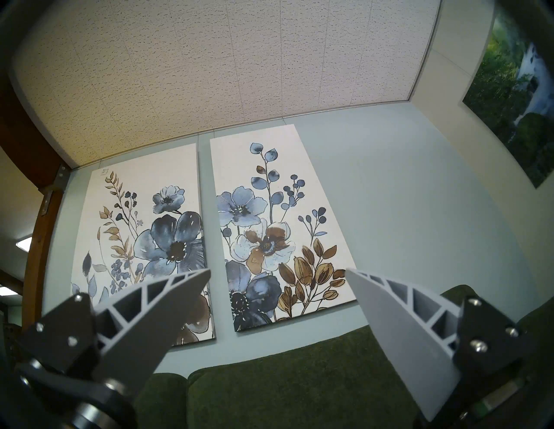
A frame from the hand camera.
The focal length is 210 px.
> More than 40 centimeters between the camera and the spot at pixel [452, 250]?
yes
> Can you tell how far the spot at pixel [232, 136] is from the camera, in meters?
around 1.437 meters
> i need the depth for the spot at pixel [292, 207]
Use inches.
around 45.3 inches
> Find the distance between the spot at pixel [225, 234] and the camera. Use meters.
around 1.084 meters
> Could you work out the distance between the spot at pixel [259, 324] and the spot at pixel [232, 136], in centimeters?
around 119.1 centimeters
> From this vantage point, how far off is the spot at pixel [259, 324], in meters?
around 0.874 meters
